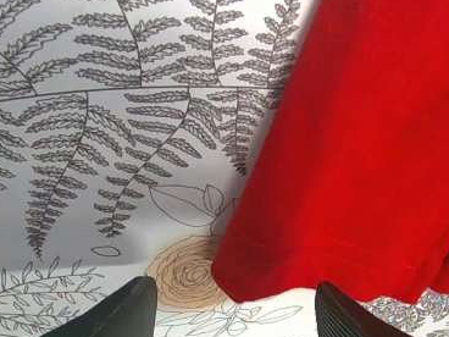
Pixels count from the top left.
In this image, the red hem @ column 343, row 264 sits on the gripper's right.
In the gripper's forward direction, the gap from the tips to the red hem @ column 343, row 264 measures 0.02 metres.
